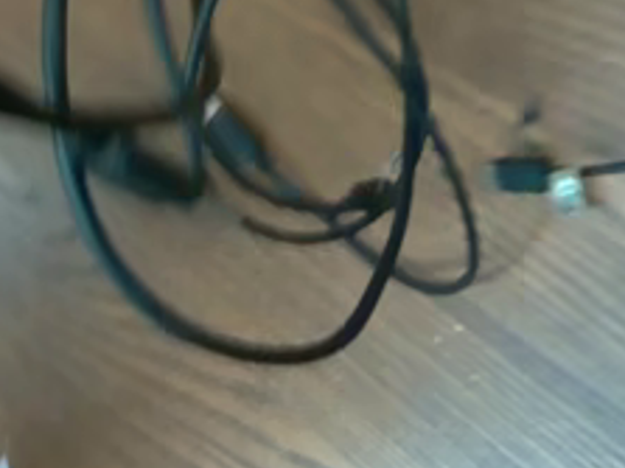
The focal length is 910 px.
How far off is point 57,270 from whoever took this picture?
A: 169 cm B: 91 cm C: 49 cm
C
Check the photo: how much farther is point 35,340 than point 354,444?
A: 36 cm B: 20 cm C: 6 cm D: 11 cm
D
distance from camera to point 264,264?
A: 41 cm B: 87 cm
A
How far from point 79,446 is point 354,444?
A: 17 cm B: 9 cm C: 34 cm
A
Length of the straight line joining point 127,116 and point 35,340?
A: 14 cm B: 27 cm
A
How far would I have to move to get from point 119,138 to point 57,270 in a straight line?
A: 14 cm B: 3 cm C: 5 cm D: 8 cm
D
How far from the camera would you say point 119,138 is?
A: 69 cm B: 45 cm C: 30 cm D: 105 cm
B
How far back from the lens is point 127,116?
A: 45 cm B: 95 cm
A
